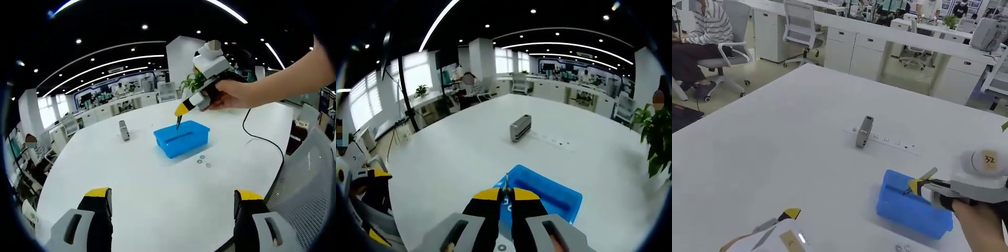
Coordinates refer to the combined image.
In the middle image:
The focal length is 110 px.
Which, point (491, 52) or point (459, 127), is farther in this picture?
point (491, 52)

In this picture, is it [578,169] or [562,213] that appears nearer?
[562,213]

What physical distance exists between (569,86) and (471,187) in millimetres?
2617

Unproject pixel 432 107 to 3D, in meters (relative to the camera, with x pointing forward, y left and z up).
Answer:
(2.259, 1.777, 0.669)

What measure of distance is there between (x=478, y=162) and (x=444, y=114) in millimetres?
2391

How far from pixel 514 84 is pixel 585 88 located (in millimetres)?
1844

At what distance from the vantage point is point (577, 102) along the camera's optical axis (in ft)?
11.085

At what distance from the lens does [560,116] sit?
0.587 m

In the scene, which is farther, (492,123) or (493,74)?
(493,74)

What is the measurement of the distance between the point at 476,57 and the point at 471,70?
1.731ft

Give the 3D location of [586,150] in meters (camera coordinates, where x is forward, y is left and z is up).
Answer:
(0.336, -0.307, -0.058)

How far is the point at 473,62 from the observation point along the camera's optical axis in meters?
3.307

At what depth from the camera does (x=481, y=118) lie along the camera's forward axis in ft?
1.956

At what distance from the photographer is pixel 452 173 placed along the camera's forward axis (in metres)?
0.292

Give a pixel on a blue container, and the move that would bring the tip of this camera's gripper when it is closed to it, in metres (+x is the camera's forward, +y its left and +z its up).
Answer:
(551, 196), offset (0.083, -0.101, -0.080)

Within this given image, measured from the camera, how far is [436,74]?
3.102 metres

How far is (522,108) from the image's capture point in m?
0.697

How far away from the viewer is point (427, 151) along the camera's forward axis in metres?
0.371

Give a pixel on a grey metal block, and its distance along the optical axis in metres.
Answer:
(519, 127), 0.385 metres
